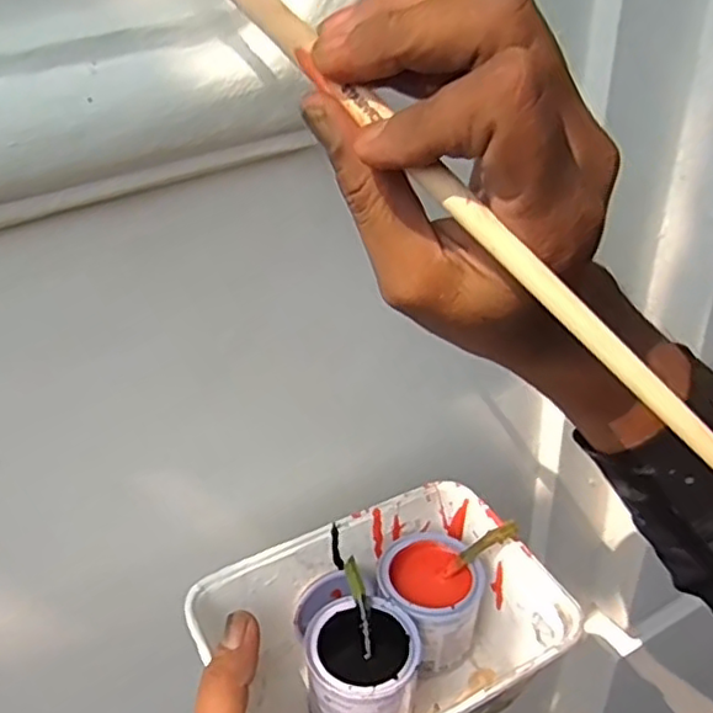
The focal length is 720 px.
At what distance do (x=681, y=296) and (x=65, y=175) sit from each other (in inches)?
15.78

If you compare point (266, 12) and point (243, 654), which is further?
point (243, 654)

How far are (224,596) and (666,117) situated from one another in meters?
0.40

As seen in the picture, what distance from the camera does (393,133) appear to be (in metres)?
0.21

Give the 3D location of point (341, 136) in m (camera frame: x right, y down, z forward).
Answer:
(-0.005, -0.067, 0.228)

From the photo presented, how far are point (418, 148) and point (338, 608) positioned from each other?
24.4 centimetres

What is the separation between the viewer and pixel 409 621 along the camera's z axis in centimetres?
35.6

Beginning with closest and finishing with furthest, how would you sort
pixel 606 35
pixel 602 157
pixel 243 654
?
pixel 602 157 < pixel 243 654 < pixel 606 35

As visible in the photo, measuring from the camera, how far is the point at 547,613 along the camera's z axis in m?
0.36

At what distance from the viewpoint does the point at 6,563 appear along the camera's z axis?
0.38m

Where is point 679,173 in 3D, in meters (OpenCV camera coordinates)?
(0.204, -0.114, 0.481)

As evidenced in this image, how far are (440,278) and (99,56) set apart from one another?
0.525ft

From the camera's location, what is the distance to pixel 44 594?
404 millimetres

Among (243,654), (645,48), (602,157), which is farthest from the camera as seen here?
(645,48)

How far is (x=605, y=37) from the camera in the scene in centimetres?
41.2

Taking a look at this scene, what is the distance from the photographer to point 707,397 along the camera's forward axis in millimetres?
303

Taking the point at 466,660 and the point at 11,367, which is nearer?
the point at 11,367

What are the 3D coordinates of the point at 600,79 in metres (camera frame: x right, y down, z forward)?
(0.134, -0.152, 0.423)

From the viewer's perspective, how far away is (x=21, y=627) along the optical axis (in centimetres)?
40.6

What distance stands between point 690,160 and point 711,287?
3.24 inches

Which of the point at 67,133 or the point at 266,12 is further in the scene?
the point at 67,133

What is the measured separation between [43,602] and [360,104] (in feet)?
1.12

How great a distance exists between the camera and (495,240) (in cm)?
21.6
